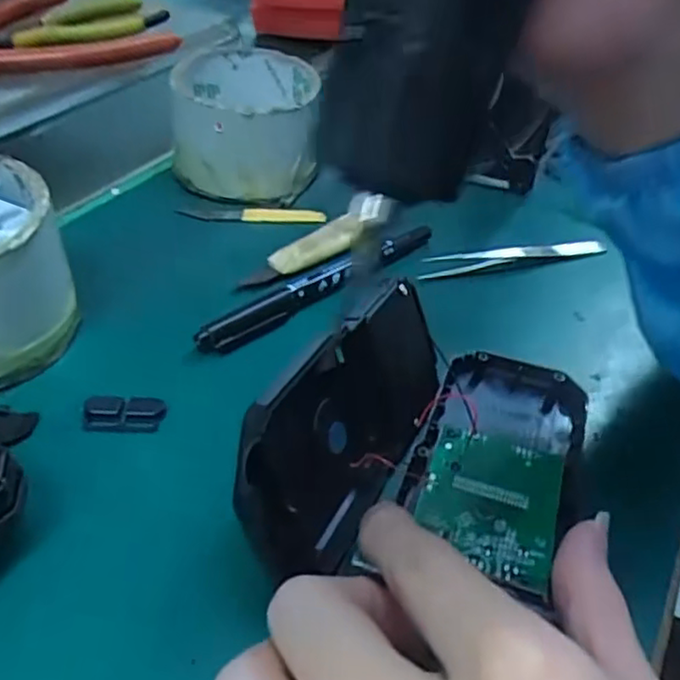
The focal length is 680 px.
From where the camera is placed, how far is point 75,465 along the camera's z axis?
9.54 inches

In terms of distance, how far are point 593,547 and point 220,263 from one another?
0.686 feet

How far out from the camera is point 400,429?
0.249m

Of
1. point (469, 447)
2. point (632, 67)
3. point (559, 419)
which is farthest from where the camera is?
point (559, 419)

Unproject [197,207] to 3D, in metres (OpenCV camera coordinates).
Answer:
(-0.077, -0.072, 0.368)

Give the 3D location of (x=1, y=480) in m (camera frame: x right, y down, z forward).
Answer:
(-0.096, 0.040, 0.192)

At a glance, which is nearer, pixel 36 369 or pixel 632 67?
pixel 632 67

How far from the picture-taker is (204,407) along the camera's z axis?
0.270 meters

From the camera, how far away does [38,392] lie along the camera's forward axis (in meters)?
0.261

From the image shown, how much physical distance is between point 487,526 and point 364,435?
0.053 m

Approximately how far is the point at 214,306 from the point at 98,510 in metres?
0.106

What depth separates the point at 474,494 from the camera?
0.226 meters

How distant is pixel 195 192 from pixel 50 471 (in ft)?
0.612

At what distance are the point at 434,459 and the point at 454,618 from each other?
0.306 feet

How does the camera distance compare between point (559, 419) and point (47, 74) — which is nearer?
point (559, 419)

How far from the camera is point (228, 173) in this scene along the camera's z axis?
36.0cm

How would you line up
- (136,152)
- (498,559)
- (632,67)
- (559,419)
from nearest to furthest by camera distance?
(632,67)
(498,559)
(559,419)
(136,152)

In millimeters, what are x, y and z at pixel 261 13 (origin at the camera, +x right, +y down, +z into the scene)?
(-68, -284, 591)

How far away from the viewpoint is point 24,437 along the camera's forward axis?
24.7 cm

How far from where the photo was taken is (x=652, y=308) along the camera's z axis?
0.696ft

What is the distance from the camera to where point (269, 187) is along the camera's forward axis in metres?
0.372

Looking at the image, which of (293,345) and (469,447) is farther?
(293,345)

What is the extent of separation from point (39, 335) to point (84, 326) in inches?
0.99
